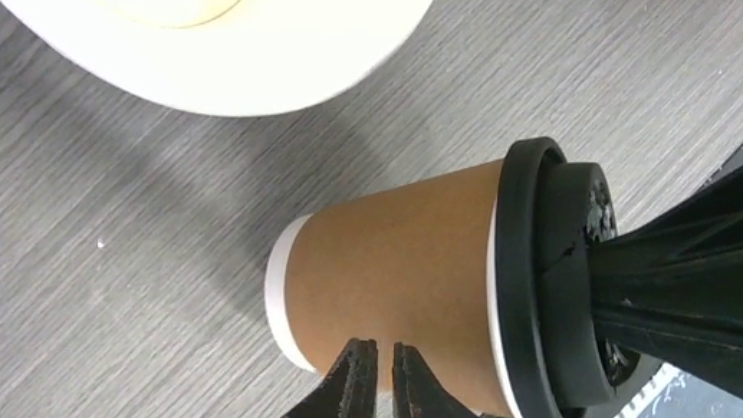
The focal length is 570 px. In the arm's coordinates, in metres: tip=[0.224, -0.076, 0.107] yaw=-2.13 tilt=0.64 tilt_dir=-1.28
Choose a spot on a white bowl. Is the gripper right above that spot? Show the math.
White bowl: pixel (222, 9)
Going straight down, the gripper lands at: (343, 312)
Gap right in the picture ≈ -0.018 m
Gap up in the picture ≈ 0.085 m
Picture right, in the arm's axes = (cos(yaw), sin(yaw)) = (cos(-2.13), sin(-2.13)) = (-0.531, -0.848)
Picture up, in the arm's axes = (-sin(yaw), cos(yaw)) = (0.848, -0.531)
Move = gap right × picture right + gap up × picture up = -0.018 × (-0.531, -0.848) + 0.085 × (0.848, -0.531) = (0.082, -0.030) m
New position = tip + move = (0.224, -0.076) + (0.082, -0.030) = (0.306, -0.106) m
Distance to move = √(0.082² + (-0.030)²) = 0.087 m
Lined up (within 0.02 m)? 0.087 ≥ 0.02, so no
